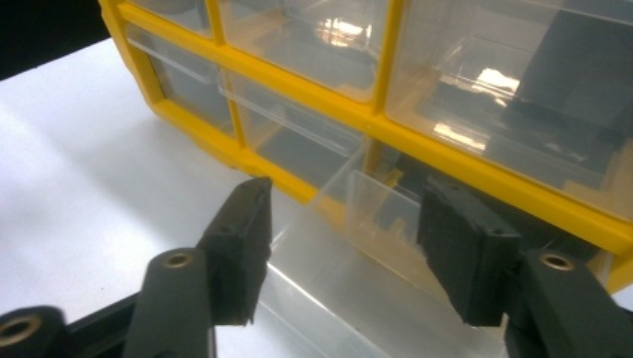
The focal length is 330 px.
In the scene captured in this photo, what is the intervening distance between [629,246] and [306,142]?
6.96 inches

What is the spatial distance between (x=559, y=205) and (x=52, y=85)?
1.666ft

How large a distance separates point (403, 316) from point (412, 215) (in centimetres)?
9.5

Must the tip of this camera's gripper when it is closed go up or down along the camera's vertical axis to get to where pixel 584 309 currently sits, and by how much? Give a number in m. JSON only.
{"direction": "down", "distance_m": 0.016}

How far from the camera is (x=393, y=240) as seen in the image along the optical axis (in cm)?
18.8

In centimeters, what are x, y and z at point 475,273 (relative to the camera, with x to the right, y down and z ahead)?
(3.8, 2.2, 7.6)

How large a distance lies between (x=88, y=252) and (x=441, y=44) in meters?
0.280

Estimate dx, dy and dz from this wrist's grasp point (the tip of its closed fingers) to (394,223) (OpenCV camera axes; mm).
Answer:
(34, 18, 64)

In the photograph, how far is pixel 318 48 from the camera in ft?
0.572

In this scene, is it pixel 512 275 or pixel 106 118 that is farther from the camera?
pixel 106 118

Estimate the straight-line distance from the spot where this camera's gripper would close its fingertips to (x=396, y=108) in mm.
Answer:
71

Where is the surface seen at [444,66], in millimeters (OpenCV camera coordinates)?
(55, -49, 140)

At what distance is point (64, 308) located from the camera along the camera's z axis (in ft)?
0.732

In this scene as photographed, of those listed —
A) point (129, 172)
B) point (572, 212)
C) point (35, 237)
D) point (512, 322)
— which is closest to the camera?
point (512, 322)

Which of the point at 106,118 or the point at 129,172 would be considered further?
the point at 106,118

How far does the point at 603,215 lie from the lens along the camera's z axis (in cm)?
12.9

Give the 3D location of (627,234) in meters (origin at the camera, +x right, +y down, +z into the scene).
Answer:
(0.120, 0.022, 0.124)

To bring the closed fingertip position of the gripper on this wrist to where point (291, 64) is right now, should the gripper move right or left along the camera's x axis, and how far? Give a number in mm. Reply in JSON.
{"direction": "left", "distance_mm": 23}

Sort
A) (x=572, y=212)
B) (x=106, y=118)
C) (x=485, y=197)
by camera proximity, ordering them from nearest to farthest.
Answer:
(x=572, y=212) < (x=485, y=197) < (x=106, y=118)

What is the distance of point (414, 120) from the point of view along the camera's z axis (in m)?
0.160

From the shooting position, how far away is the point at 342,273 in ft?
0.788

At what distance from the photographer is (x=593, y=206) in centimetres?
13.0

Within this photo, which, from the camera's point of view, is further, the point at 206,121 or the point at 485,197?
the point at 206,121

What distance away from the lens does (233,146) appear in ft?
0.963

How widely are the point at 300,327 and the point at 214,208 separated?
179mm

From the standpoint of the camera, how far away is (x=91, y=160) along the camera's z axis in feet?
1.027

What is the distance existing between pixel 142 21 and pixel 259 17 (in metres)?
0.127
